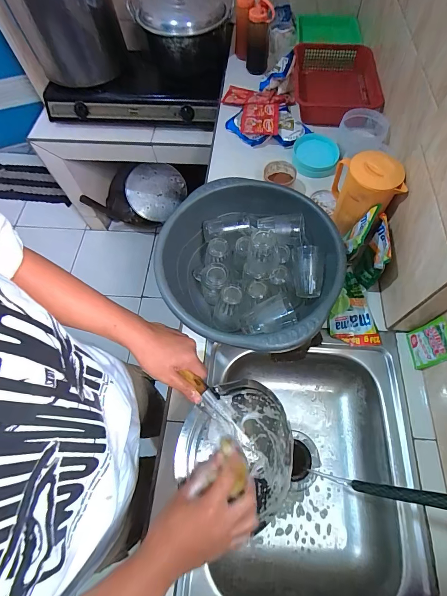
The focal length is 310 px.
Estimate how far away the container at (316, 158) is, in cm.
90.3
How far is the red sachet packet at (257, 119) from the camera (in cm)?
96.4
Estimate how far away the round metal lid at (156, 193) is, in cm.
167.1
